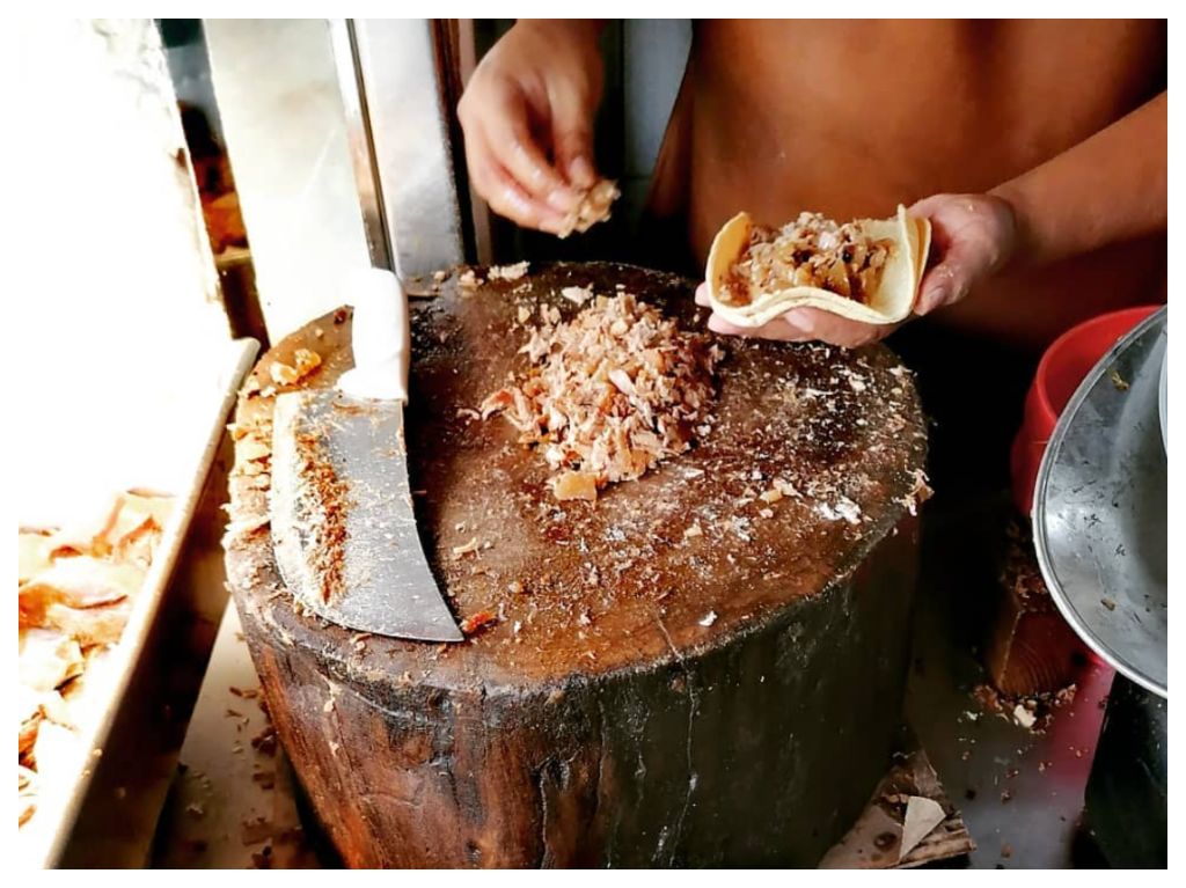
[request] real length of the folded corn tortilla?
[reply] 133 millimeters
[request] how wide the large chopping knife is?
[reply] 78 millimeters
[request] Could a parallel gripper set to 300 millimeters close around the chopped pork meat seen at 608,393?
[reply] Yes
